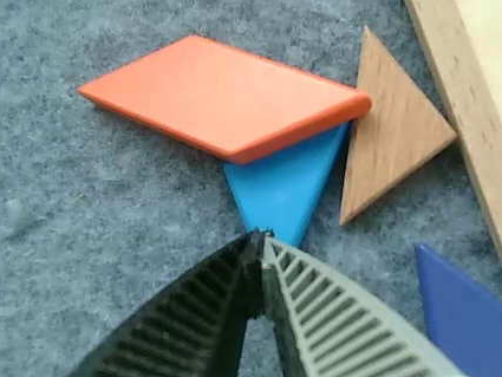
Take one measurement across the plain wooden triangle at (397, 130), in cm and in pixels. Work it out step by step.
True span ≈ 2.3 cm
Edges: (353, 125), (456, 139)
Apparent span = √((456 − 353)² + (139 − 125)²) = 104 px
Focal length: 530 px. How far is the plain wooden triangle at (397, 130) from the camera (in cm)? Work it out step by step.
Distance = focal length × true span ÷ apparent span = 530 × 2.3 ÷ 104 = 11.7 cm
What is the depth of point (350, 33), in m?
0.133
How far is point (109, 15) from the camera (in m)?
0.143
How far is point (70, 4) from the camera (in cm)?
14.5
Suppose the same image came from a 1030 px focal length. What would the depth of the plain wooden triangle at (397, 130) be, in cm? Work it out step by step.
Distance = focal length × true span ÷ apparent span = 1030 × 2.3 ÷ 104 = 22.8 cm
